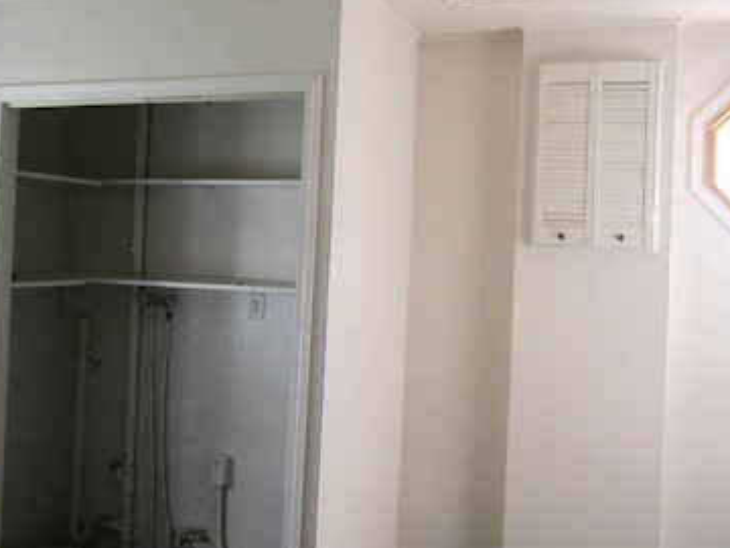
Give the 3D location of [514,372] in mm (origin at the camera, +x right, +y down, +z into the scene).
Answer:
(601, 395, 3658)

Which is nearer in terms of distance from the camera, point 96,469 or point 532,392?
point 532,392

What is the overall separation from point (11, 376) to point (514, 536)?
7.45 feet

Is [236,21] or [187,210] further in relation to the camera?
[187,210]

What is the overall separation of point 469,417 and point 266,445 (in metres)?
0.92

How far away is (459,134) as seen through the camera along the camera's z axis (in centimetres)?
385

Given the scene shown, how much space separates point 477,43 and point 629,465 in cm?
183

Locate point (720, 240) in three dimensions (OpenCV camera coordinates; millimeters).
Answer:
(1398, -135, 3557)

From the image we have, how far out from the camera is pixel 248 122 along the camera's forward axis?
405 centimetres

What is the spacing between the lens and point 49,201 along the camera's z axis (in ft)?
13.6

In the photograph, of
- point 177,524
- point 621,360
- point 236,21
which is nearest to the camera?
point 236,21

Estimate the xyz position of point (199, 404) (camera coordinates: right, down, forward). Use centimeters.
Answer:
(-77, 60, 414)

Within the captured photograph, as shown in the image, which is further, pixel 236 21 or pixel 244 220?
pixel 244 220

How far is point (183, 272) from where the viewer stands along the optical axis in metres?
4.13

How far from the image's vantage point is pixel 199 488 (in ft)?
13.6

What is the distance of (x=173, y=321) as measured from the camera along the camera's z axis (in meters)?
4.17

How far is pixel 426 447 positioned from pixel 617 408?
84cm

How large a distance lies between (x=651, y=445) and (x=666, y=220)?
0.87 meters

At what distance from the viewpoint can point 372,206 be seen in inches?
131

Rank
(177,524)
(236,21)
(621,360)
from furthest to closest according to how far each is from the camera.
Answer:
(177,524) → (621,360) → (236,21)

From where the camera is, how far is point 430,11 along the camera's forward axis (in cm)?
339

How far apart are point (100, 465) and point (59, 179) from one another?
1443 mm

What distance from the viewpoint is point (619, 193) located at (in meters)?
3.49
